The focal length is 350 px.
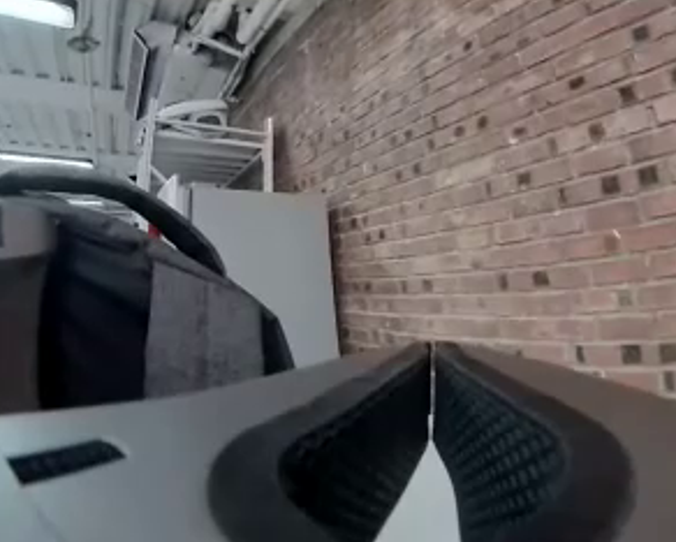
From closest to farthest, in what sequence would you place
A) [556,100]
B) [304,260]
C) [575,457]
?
1. [575,457]
2. [556,100]
3. [304,260]

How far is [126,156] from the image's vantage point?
4782mm

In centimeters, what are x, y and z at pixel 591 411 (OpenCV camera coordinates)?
(5.2, 3.4, 6.4)

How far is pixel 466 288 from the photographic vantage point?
0.901 m

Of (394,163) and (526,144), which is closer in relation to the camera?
(526,144)

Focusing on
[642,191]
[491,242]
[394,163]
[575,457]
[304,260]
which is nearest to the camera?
[575,457]

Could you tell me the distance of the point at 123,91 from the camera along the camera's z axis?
295.8cm

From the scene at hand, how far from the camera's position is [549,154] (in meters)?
0.643

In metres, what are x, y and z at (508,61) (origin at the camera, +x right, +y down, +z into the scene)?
(0.407, -0.511, 0.685)

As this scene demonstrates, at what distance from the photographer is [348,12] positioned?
126.2 centimetres

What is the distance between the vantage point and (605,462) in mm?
49

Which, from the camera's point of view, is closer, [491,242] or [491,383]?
[491,383]

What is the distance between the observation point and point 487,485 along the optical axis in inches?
3.36

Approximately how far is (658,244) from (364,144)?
3.266ft

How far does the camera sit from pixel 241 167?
6.976ft

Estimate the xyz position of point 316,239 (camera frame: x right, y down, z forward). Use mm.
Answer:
(-83, -113, 1325)

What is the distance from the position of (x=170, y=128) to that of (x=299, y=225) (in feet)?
2.920

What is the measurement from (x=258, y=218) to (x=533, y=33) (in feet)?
3.303

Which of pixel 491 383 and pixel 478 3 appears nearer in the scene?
pixel 491 383

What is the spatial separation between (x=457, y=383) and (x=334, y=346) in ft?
4.214

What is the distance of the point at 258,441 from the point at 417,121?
1.063 metres

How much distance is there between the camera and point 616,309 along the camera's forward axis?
0.572m

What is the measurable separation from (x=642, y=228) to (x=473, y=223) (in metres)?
0.420
